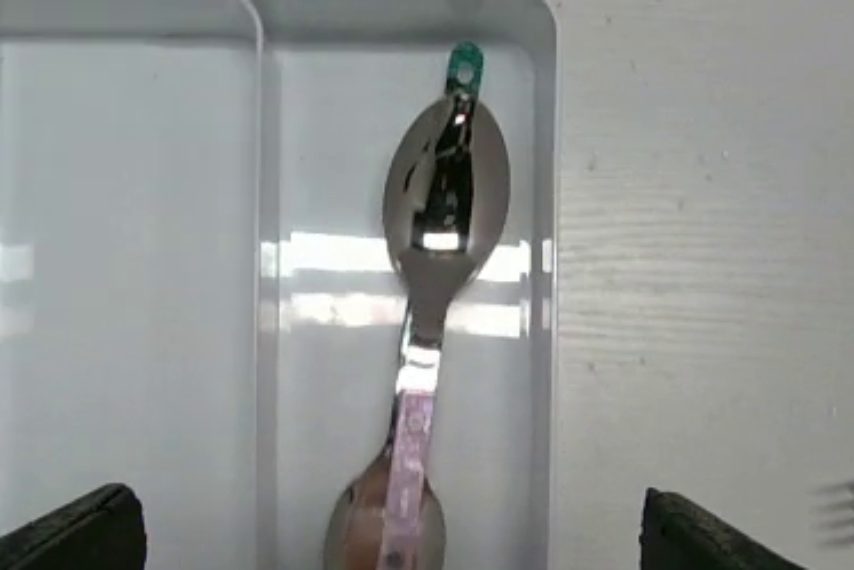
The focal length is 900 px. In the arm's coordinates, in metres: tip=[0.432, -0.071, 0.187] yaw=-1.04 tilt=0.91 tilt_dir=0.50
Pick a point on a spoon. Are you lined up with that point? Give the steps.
Spoon: at (445, 204)
Where the gripper would land if lowered vertically: (391, 466)
Offset right in the image ≈ 0.017 m
Offset up in the image ≈ 0.085 m
Image right, in the arm's axes = (cos(yaw), sin(yaw)) = (cos(-1.04), sin(-1.04)) = (0.506, -0.862)
Image up, in the arm's axes = (-sin(yaw), cos(yaw)) = (0.862, 0.506)
Move = offset right · image right + offset up · image up = 0.017 · (0.506, -0.862) + 0.085 · (0.862, 0.506) = (0.082, 0.028) m
Goal = tip + move = (0.432, -0.071) + (0.082, 0.028) = (0.514, -0.043) m
Length of the move = √(0.082² + 0.028²) = 0.087 m
Lined up (within 0.02 m)? 0.087 ≥ 0.02, so no
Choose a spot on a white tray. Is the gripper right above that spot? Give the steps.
White tray: at (49, 239)
Where the gripper would land if lowered vertically: (391, 466)
Offset right in the image ≈ -0.124 m
Offset up in the image ≈ 0.081 m
Image right, in the arm's axes = (cos(yaw), sin(yaw)) = (cos(-1.04), sin(-1.04)) = (0.506, -0.862)
Image up, in the arm's axes = (-sin(yaw), cos(yaw)) = (0.862, 0.506)
Move = offset right · image right + offset up · image up = -0.124 · (0.506, -0.862) + 0.081 · (0.862, 0.506) = (0.007, 0.148) m
Goal = tip + move = (0.432, -0.071) + (0.007, 0.148) = (0.439, 0.077) m
Length of the move = √(0.007² + 0.148²) = 0.148 m
Lined up (within 0.02 m)? 0.148 ≥ 0.02, so no
